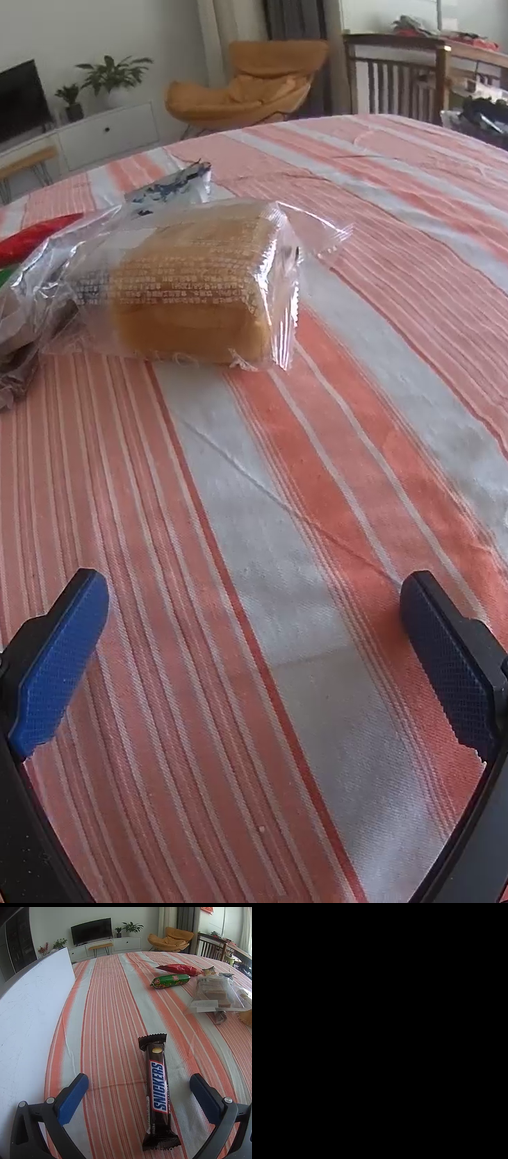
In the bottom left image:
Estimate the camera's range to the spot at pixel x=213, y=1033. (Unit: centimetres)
14 centimetres
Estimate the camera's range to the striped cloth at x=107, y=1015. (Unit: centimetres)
17 centimetres
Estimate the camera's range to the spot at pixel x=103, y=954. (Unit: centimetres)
215 centimetres
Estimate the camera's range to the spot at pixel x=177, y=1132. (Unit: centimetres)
7 centimetres
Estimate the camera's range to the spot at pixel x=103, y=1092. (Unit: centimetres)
10 centimetres
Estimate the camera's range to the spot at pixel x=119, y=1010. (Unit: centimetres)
18 centimetres
